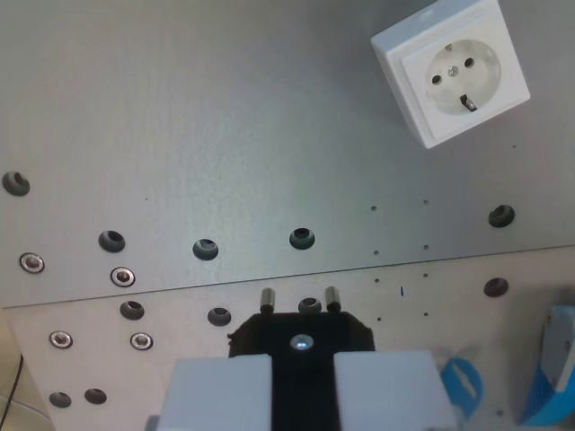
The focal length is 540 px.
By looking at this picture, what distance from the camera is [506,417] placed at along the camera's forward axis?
1.554 ft

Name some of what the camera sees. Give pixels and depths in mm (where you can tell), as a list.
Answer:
- black plug (303,346)
- grey metal plate (225,134): 354 mm
- white socket (451,70): 304 mm

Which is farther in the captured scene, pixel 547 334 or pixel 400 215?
pixel 547 334

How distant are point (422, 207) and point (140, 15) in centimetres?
22.0

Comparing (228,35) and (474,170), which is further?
(474,170)

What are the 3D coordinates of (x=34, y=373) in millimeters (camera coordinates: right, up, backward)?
(-207, -124, -444)

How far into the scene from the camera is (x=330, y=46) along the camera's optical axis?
330 mm

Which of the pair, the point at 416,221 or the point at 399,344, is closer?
the point at 416,221

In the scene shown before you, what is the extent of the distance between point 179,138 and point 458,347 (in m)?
0.271

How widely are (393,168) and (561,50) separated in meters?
0.122

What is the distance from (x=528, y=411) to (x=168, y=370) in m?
0.301

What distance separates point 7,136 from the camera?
1.163 feet

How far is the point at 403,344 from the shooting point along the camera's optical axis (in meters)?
0.435

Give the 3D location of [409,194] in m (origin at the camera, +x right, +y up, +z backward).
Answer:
(0.082, 0.018, -0.375)

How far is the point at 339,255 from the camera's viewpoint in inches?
15.61

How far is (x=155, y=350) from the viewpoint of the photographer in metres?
0.434

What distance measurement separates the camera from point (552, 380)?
1.355ft

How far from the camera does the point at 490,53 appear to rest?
0.288 meters
